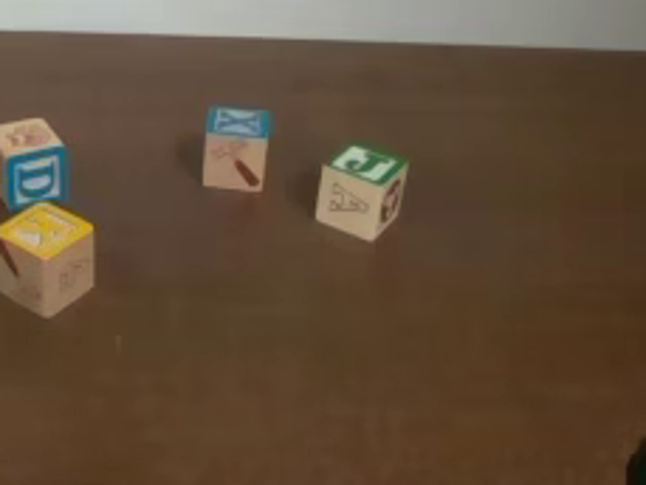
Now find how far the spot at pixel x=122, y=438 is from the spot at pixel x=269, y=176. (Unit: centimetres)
19.5 centimetres
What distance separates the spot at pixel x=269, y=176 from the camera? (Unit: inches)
19.1 inches
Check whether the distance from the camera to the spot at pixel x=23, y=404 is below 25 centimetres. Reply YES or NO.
NO
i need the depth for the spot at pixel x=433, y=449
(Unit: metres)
0.348 metres
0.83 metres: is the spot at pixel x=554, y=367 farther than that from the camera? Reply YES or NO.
NO
